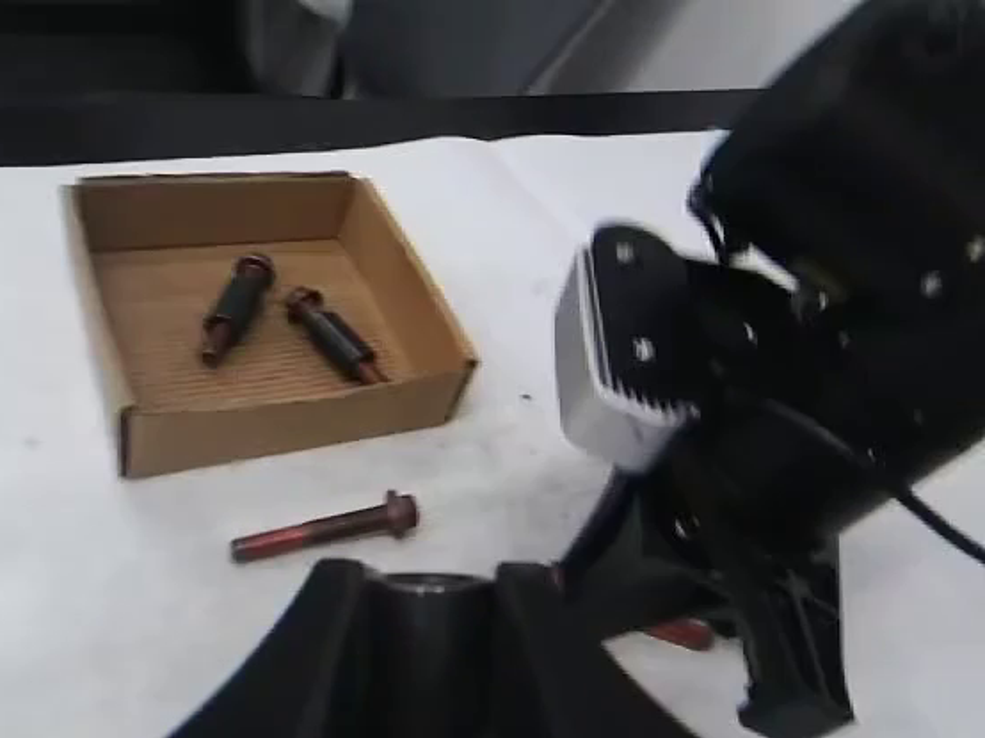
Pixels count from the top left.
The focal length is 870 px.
Q: Find the true width of the cardboard box seen at (292,413).
A: 6.3 in
Q: What's the distance between the black sleeve seen at (425,683) and the cardboard box seen at (292,413)?
A: 10.1 in
Q: Which one is more distant from the lens: the black sleeve seen at (425,683) or the cardboard box seen at (292,413)?
A: the cardboard box
